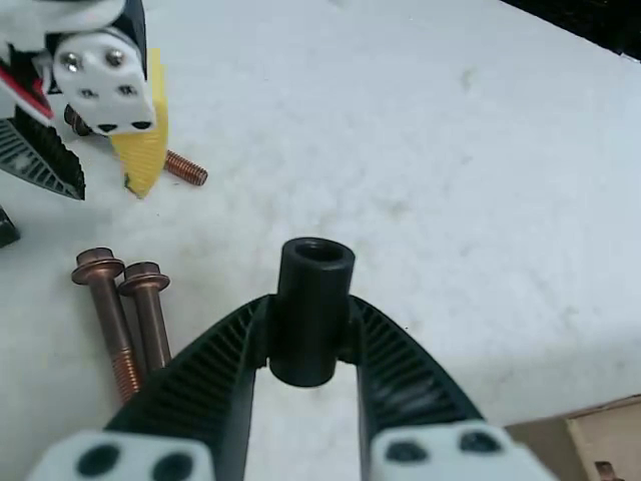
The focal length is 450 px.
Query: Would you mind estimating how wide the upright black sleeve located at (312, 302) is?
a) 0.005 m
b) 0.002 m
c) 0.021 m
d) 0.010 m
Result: c)
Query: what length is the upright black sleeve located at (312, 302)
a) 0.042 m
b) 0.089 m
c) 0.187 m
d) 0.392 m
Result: a)
